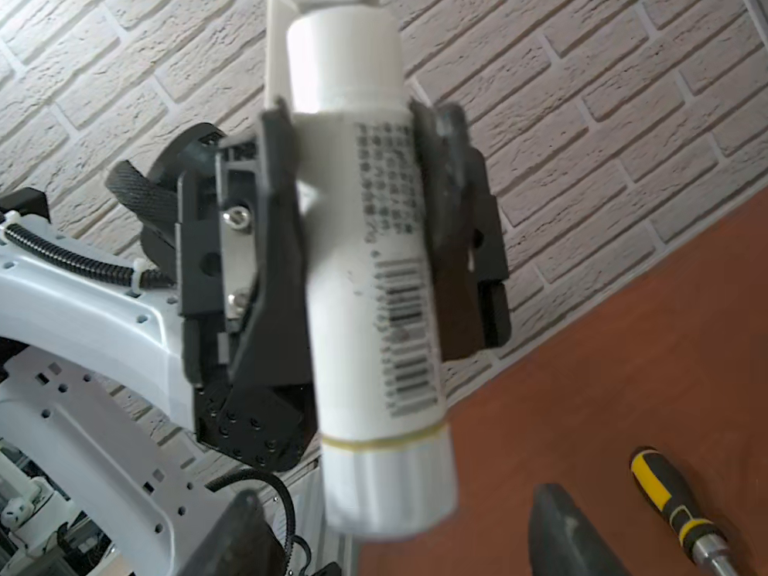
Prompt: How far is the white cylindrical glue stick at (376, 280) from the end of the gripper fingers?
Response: 1.6 in.

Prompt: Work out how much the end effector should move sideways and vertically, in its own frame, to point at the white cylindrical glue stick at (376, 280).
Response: Left: 0.1 in, up: 1.5 in.

